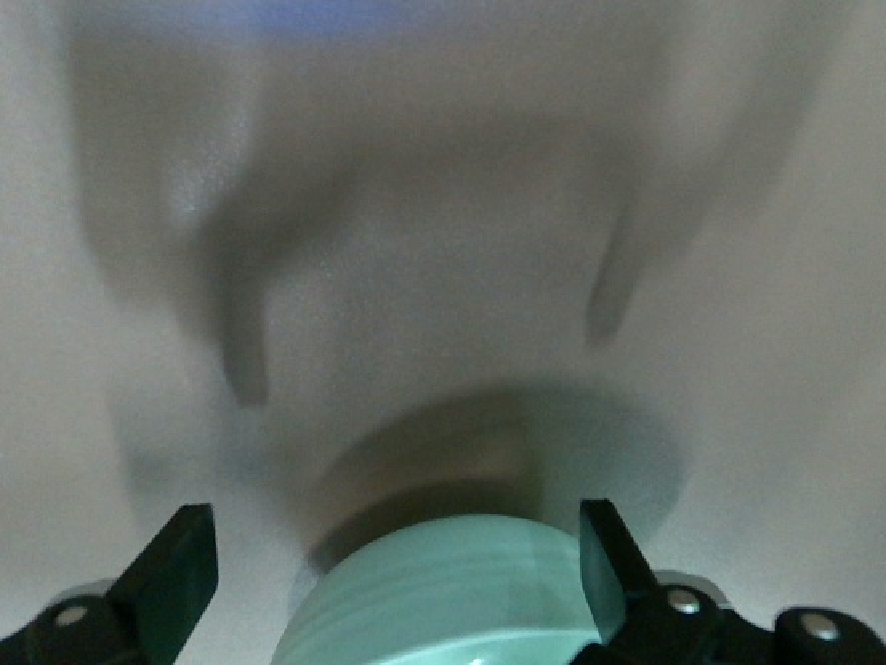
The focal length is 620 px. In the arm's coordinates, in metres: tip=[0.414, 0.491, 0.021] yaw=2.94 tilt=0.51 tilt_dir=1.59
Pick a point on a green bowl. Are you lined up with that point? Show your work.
Green bowl: at (467, 588)
Going straight down, the gripper lands at: (394, 442)
Offset right in the picture ≈ 0.016 m
Offset up in the picture ≈ -0.013 m
Picture right, in the arm's axes = (cos(yaw), sin(yaw)) = (cos(2.94), sin(2.94)) = (-0.980, 0.200)
Picture up, in the arm's axes = (-sin(yaw), cos(yaw)) = (-0.200, -0.980)
Move = offset right × picture right + offset up × picture up = 0.016 × (-0.980, 0.200) + (-0.013) × (-0.200, -0.980) = (-0.013, 0.016) m
Target = tip + move = (0.414, 0.491) + (-0.013, 0.016) = (0.401, 0.507) m
Distance to move = √((-0.013)² + 0.016²) = 0.021 m
Lined up (within 0.02 m)? 0.021 ≥ 0.02, so no
